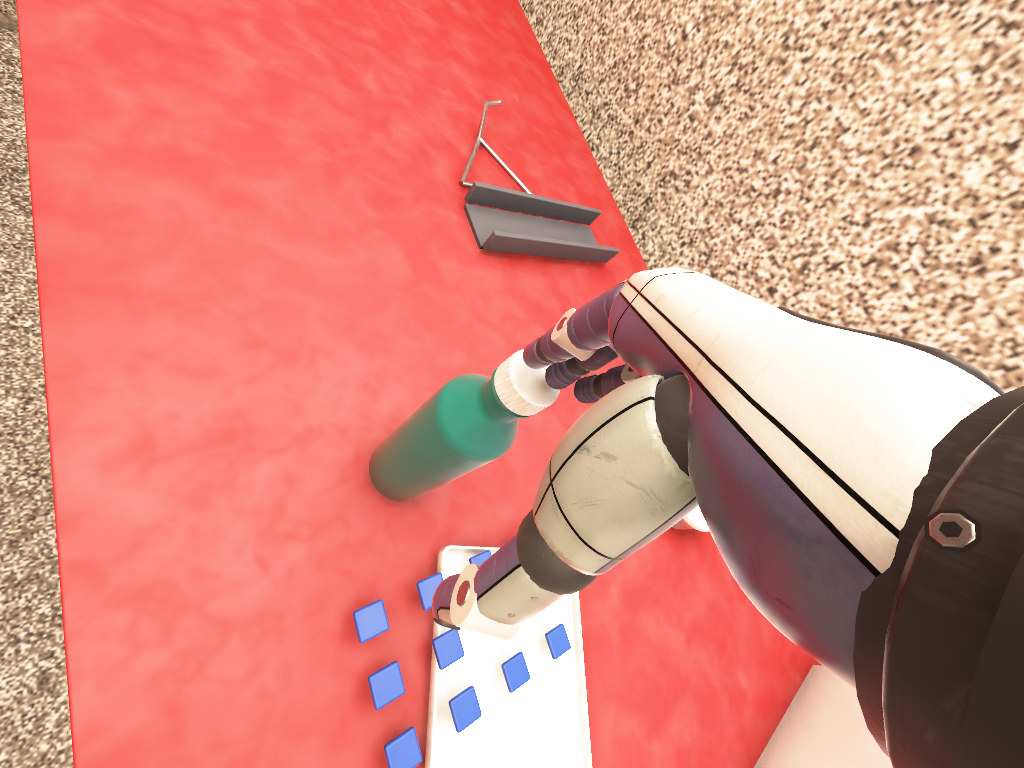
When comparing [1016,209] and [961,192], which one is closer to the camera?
[1016,209]

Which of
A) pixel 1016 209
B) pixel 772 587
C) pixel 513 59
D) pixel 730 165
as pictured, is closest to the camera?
pixel 772 587

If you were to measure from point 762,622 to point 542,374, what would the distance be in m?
0.587

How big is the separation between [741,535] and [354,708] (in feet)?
1.122

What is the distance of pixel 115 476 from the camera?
27.1cm

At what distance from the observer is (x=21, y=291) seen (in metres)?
0.943

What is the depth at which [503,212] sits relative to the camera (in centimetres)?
60.5

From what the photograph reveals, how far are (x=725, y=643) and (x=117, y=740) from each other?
0.580m

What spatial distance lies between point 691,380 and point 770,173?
2.870ft

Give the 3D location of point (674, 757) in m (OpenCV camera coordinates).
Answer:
(0.163, 0.375, 0.417)

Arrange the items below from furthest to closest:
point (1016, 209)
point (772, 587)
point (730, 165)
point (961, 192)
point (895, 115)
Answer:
point (730, 165) → point (895, 115) → point (961, 192) → point (1016, 209) → point (772, 587)

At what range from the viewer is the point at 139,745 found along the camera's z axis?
0.233m

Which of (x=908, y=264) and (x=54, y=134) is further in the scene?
(x=908, y=264)

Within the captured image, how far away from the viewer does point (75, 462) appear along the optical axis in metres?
0.264

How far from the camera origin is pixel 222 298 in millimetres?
351

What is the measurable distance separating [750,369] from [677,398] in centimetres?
1.5

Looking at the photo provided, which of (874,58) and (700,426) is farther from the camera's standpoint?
(874,58)

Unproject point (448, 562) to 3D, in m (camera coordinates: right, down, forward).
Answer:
(-0.056, 0.158, 0.366)

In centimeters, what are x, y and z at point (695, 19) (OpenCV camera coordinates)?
(35.7, -70.9, 80.6)

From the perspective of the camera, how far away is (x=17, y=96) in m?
1.092

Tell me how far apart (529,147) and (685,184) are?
35.1 centimetres

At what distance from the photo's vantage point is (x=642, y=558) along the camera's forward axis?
499 millimetres

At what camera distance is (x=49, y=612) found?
30.85 inches
